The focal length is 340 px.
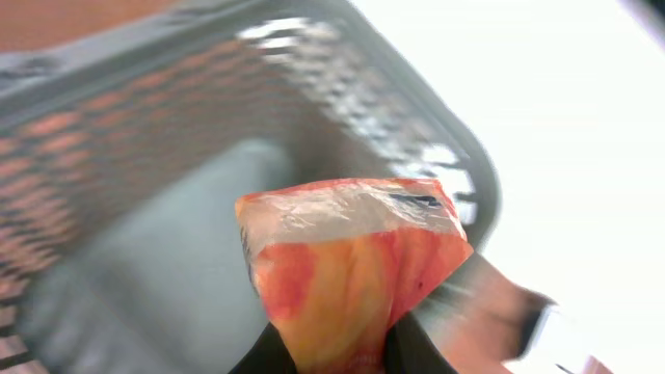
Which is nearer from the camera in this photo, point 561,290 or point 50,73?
point 50,73

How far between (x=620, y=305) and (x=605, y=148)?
0.324 meters

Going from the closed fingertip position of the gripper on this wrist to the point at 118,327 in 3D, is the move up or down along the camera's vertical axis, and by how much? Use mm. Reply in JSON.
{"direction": "down", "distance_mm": 117}

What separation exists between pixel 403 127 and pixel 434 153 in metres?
0.043

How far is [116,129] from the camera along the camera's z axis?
269mm

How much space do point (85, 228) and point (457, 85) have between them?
473 millimetres

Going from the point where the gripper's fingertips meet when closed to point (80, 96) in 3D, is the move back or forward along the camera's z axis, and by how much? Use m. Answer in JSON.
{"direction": "forward", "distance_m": 0.121}

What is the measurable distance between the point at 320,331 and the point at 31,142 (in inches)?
9.94

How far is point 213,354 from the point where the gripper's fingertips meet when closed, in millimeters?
355

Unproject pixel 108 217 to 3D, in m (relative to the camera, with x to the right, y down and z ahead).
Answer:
(-0.250, 0.033, 0.370)

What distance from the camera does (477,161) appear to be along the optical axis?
0.342 meters

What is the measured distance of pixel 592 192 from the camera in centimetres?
44.6

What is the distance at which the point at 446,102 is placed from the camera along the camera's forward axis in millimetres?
340

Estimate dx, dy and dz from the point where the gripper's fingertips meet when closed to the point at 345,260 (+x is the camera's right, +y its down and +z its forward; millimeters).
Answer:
(3, -19, -27)

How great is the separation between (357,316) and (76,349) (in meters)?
0.404

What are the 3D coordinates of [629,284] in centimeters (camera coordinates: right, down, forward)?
(45.4, 14.8, 51.3)

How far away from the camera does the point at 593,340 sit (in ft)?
2.113

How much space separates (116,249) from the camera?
38.4cm

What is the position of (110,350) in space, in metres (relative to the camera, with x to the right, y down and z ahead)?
(-0.234, 0.170, 0.349)

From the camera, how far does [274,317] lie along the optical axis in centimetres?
6.5

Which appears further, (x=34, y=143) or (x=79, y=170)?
(x=79, y=170)

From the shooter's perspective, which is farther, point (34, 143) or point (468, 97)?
point (468, 97)

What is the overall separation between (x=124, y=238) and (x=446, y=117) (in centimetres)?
38.4

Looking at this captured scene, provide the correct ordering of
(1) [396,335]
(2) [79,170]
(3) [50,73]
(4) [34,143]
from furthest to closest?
(2) [79,170]
(4) [34,143]
(3) [50,73]
(1) [396,335]

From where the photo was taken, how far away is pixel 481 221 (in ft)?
1.083

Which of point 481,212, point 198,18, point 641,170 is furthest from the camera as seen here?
point 641,170

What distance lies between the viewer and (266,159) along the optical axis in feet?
1.649
